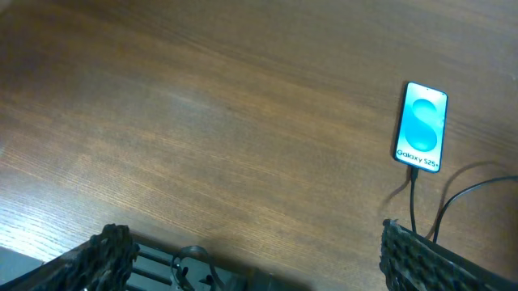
Width-wise, the phone at (419, 137) comes in at 3.1 inches.
Seen from the camera, the phone at (419, 137) lies at a depth of 17.1 inches.
